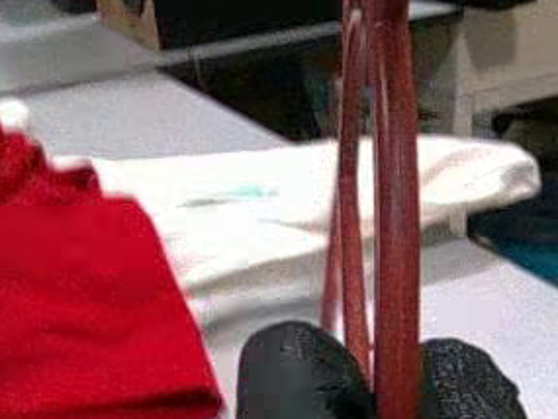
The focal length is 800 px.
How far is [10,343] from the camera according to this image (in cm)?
27.4

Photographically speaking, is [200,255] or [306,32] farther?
[306,32]

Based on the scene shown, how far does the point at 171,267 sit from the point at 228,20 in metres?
0.535

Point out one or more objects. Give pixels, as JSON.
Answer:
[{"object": "pinched wire", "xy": [394, 222]}]

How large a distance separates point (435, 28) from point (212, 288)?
0.680 m

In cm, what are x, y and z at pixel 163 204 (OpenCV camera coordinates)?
(-5.1, -0.1, 35.9)

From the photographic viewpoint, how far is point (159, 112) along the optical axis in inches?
25.18

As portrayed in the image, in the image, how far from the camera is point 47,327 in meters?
0.284

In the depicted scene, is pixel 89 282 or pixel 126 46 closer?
pixel 89 282

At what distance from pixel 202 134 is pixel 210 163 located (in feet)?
0.390

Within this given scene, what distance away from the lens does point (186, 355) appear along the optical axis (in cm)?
29.0

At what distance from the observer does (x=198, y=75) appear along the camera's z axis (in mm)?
795

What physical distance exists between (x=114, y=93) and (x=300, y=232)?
40.3 centimetres

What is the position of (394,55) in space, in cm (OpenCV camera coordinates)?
(1.2, -1.5, 8.2)

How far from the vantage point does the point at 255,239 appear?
0.341 metres

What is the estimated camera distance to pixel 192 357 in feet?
0.950

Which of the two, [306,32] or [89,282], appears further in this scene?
[306,32]

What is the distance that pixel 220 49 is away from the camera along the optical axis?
80.9 cm
